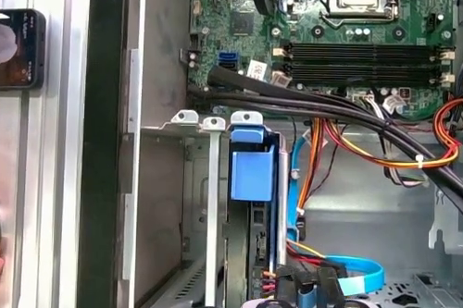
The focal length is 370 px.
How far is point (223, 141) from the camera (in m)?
0.206
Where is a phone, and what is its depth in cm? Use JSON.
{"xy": [15, 49], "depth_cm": 35.4}
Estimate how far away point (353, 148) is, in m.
0.267
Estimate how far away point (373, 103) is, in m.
0.301
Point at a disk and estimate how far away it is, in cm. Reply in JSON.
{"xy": [256, 175], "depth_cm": 19.7}
